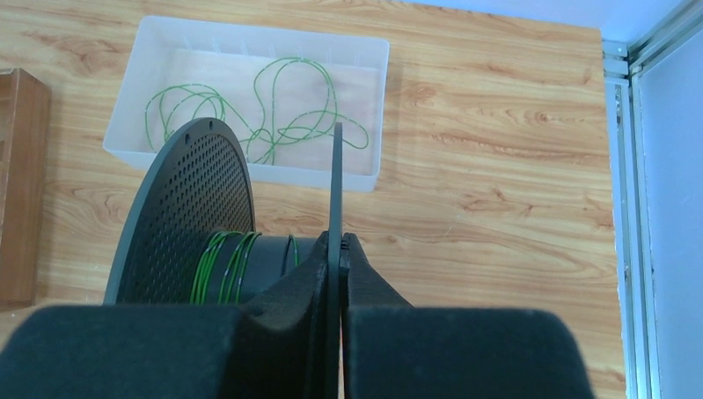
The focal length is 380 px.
Q1. Could you work out the distance between the point at (45, 226) and the point at (266, 12)? Answer in inches.
A1. 14.7 inches

Q2. Could you work out the distance between the point at (605, 85) and the point at (633, 360)? Answer in inches.
A2. 14.0 inches

Q3. Could you work out the distance between the point at (86, 236) and the point at (92, 126)? Answer in inches.
A3. 5.4 inches

Q4. How far back from the lens is the point at (92, 126)? Answer in inches.
A4. 18.0 inches

